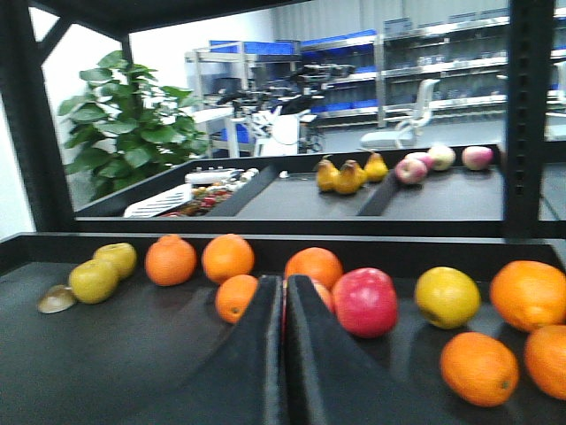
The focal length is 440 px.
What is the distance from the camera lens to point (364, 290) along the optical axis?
1.893 feet

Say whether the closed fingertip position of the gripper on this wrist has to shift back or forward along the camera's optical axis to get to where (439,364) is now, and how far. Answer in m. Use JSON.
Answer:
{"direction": "forward", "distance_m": 0.423}

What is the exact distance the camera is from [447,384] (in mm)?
510

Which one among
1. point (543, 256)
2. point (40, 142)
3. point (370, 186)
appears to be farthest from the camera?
point (370, 186)

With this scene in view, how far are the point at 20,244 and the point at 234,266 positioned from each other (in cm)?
59.7

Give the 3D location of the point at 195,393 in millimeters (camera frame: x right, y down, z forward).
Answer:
(-13, 29, 66)

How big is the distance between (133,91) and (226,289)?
2113mm

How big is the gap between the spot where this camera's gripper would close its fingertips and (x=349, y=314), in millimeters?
479

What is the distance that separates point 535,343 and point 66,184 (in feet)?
3.350

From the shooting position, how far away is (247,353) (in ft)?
0.259

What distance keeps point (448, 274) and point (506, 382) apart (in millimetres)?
171

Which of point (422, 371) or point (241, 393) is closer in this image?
point (241, 393)

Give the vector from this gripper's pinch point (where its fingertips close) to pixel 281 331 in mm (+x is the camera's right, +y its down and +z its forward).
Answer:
(-1, 0, -20)

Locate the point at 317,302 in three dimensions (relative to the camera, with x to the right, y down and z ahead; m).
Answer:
(0.008, 0.024, 0.101)

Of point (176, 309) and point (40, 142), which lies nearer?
point (176, 309)

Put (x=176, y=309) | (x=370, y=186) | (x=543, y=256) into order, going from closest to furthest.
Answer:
(x=543, y=256) → (x=176, y=309) → (x=370, y=186)

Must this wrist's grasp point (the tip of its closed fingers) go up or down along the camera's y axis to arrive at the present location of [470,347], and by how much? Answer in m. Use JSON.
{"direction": "down", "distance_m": 0.127}

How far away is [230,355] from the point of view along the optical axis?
7.9 cm

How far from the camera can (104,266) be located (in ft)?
2.652

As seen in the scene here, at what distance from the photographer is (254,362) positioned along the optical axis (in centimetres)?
7.6

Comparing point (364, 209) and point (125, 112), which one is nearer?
point (364, 209)

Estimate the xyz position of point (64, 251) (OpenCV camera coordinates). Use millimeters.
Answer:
(-505, 121, 1020)

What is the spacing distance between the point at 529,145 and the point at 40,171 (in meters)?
1.011

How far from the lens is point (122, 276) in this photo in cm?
87.1

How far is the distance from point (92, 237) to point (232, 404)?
3.317 feet

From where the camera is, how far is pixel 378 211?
1101 mm

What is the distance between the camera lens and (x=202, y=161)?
1.740 metres
